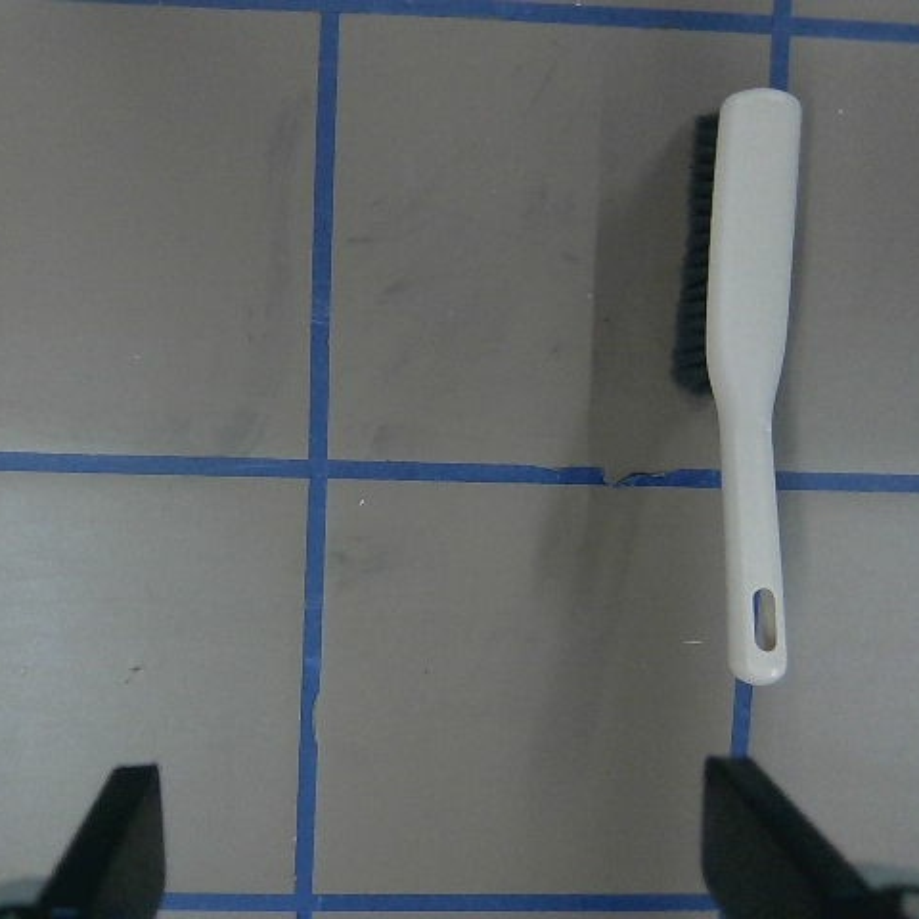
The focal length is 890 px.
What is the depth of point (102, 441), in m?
0.46
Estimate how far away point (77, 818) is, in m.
0.48
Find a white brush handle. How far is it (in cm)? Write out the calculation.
Location: (761, 119)
Endpoints: (741, 678), (756, 90)
Span in pixels = sqrt((756 - 741)^2 + (678 - 90)^2) = 588 px
Actual span ≈ 27.3 cm
Depth = focal length * actual span / span in pixels = 890 * 27.3 / 588 = 41.3 cm
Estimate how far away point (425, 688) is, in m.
0.48
